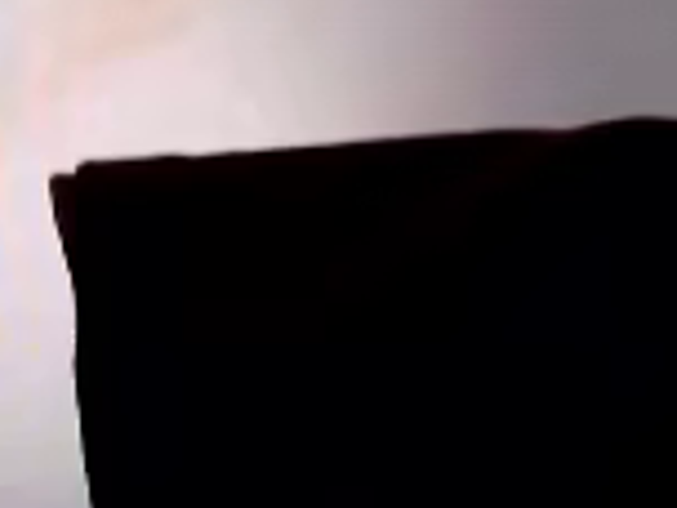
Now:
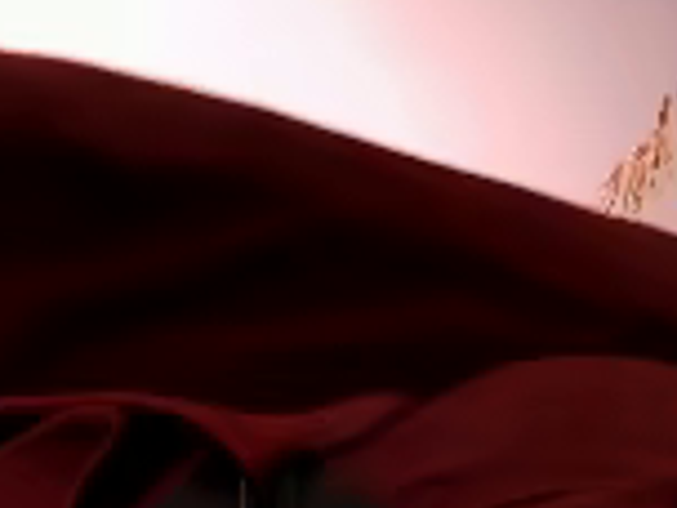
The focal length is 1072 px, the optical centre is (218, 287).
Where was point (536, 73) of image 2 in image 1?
out of view
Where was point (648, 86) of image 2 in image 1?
out of view
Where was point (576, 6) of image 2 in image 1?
out of view
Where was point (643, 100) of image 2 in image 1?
out of view
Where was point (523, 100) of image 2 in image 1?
out of view
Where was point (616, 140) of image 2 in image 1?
out of view
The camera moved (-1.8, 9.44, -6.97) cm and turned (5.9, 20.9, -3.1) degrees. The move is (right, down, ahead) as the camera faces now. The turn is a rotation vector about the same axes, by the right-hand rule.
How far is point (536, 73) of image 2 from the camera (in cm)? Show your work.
In image 1: out of view, so can't triangulate
Depth: about 44.6 cm
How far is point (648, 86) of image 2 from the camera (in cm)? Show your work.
In image 1: out of view, so can't triangulate
Depth: about 50.1 cm
